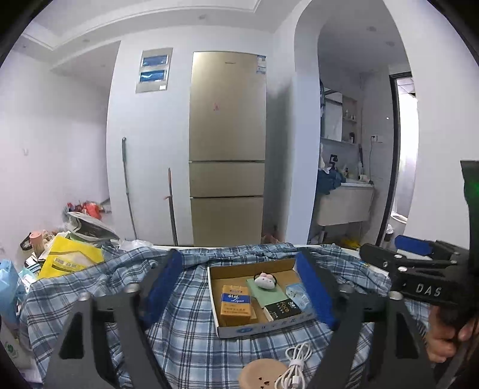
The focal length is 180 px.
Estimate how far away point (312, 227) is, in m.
2.03
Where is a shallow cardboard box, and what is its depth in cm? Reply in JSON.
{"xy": [235, 274], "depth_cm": 43.7}
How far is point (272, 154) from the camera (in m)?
1.75
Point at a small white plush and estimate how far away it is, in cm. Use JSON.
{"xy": [265, 281], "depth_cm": 38.5}
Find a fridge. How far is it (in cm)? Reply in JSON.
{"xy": [228, 83], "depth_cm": 106.3}
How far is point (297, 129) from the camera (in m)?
1.31
